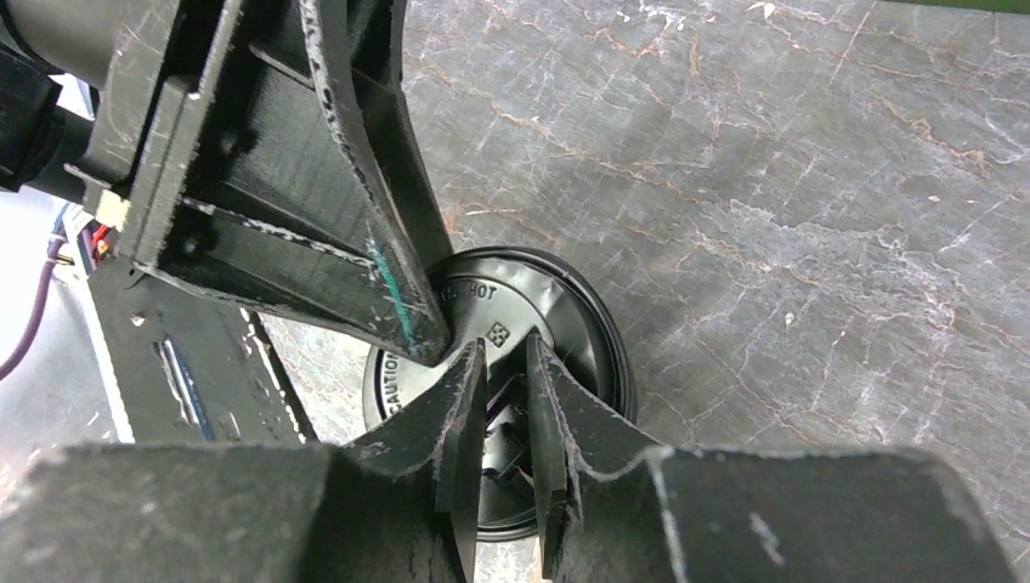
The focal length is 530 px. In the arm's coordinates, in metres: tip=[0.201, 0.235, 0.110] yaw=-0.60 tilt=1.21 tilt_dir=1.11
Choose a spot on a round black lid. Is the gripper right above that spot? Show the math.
Round black lid: pixel (565, 305)
Where the gripper would land: (514, 355)
Error right in the image ≈ 0.014 m
Error up in the image ≈ 0.015 m
Image right, in the arm's axes = (cos(yaw), sin(yaw)) = (cos(-0.60), sin(-0.60)) = (0.825, -0.565)
Image up, in the arm's axes = (-sin(yaw), cos(yaw)) = (0.565, 0.825)
Move = error right × image right + error up × image up = 0.014 × (0.825, -0.565) + 0.015 × (0.565, 0.825) = (0.020, 0.004) m
New position = tip + move = (0.201, 0.235) + (0.020, 0.004) = (0.221, 0.239) m
Distance to move = √(0.020² + 0.004²) = 0.02040 m
Lined up (within 0.02 m)? 0.02040 ≥ 0.02, so no
